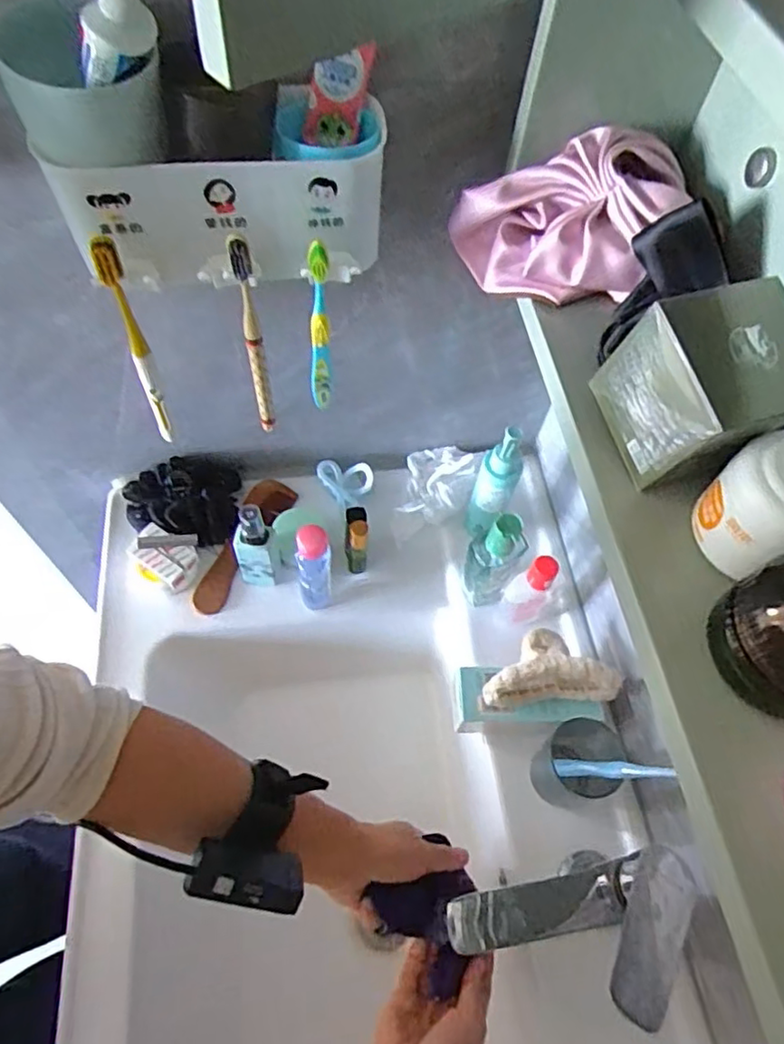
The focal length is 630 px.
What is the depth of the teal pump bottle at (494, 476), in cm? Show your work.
Opposite edges: (513, 428), (473, 538)
Actual size across the view ≈ 11.7 cm
Size in the image = √((513 - 473)² + (538 - 428)²) = 117 px
Depth = focal length × actual size / size in the image = 630 × 11.7 / 117 = 63.0 cm
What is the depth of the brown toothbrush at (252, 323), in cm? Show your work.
Opposite edges: (235, 235), (272, 430)
Actual size across the view ≈ 14.2 cm
Size in the image = √((272 - 235)² + (430 - 235)²) = 198 px
Depth = focal length × actual size / size in the image = 630 × 14.2 / 198 = 45.2 cm
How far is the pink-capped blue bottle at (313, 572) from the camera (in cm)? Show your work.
Opposite edges: (312, 524), (314, 610)
Actual size across the view ≈ 8.4 cm
Size in the image = √((314 - 312)² + (610 - 524)²) = 86 px
Depth = focal length × actual size / size in the image = 630 × 8.4 / 86 = 61.5 cm
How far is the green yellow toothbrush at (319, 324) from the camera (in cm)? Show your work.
Opposite edges: (318, 241), (320, 409)
Actual size across the view ≈ 12.0 cm
Size in the image = √((320 - 318)² + (409 - 241)²) = 168 px
Depth = focal length × actual size / size in the image = 630 × 12.0 / 168 = 45.0 cm
